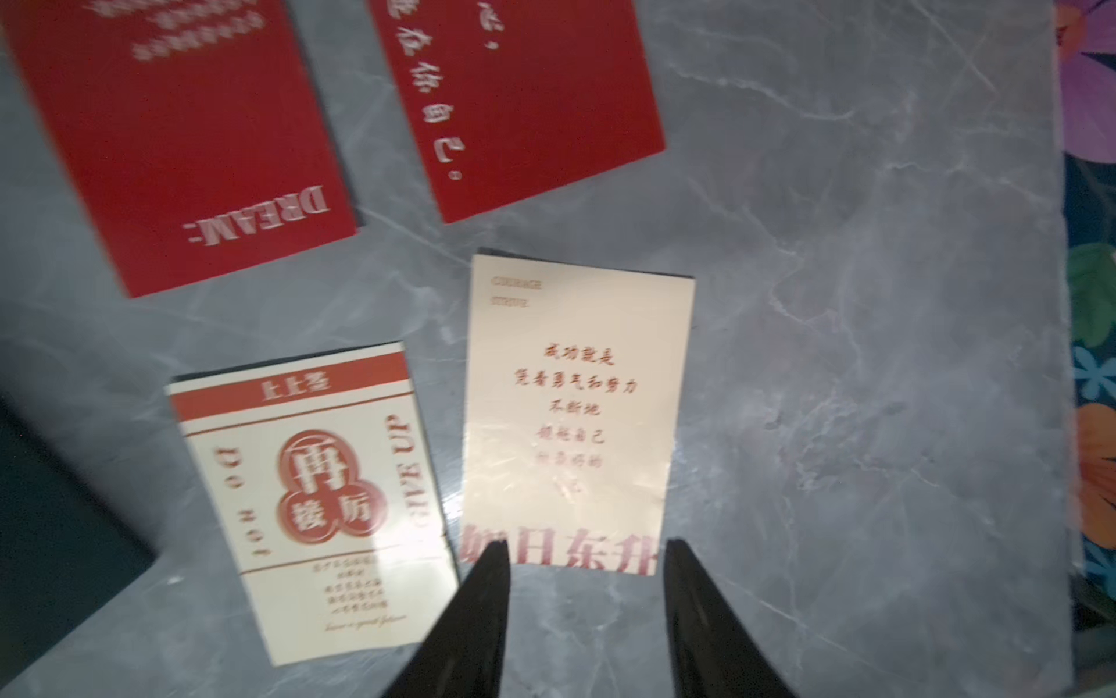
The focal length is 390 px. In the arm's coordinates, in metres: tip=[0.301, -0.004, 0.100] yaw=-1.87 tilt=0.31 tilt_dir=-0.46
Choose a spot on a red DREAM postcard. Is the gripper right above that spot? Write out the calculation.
Red DREAM postcard: pixel (181, 138)
Where the gripper would land: (561, 424)
Offset right in the picture ≈ -0.152 m
Offset up in the picture ≈ 0.113 m
Picture right, in the arm's axes = (cos(yaw), sin(yaw)) = (cos(-1.87), sin(-1.87)) = (-0.295, -0.956)
Picture up, in the arm's axes = (-sin(yaw), cos(yaw)) = (0.956, -0.295)
Move = offset right · picture right + offset up · picture up = -0.152 · (-0.295, -0.956) + 0.113 · (0.956, -0.295) = (0.153, 0.112) m
New position = tip + move = (0.301, -0.004) + (0.153, 0.112) = (0.454, 0.108) m
Distance to move = √(0.153² + 0.112²) = 0.190 m
Lined up (within 0.02 m)? 0.190 ≥ 0.02, so no
